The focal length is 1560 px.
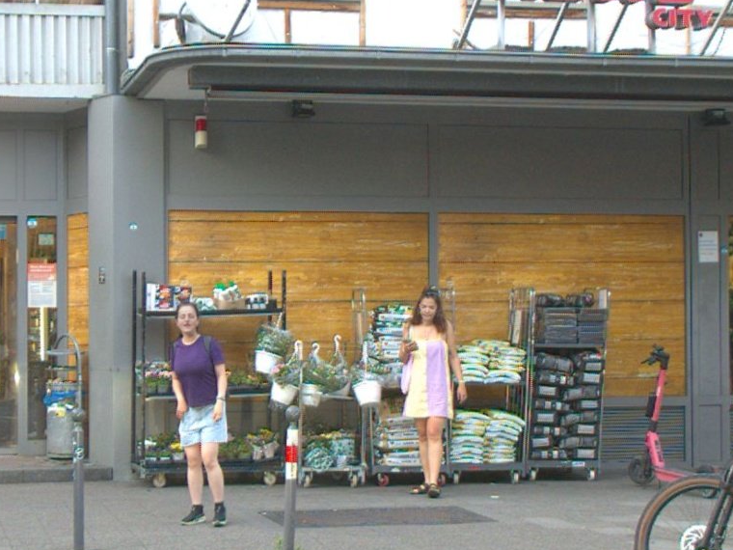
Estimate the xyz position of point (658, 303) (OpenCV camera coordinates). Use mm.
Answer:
(2909, 273, 16167)

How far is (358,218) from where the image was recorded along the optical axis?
15.2m

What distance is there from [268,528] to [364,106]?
17.5 feet

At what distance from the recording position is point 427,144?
50.8 feet

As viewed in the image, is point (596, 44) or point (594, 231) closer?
point (596, 44)

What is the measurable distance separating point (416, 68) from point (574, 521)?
4.07 metres

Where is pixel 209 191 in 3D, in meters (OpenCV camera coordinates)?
(-1.49, -0.76, 14.83)

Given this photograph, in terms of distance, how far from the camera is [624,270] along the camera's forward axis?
16071mm

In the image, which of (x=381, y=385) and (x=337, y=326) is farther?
(x=337, y=326)

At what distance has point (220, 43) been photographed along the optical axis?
12.8 metres

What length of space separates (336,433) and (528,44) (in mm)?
3700

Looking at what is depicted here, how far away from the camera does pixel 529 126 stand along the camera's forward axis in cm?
1581

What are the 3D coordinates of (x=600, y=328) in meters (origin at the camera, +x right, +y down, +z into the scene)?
(2.17, 0.48, 14.96)

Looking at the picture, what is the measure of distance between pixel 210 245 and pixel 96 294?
3.87 ft

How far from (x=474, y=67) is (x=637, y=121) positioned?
3.04 m

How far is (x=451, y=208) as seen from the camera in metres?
15.5

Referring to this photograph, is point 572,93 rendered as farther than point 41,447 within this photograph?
No

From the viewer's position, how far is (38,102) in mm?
15001

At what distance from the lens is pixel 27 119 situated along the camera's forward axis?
50.4 ft

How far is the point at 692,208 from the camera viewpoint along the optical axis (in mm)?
16271

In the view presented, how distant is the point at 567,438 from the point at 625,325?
1643 mm
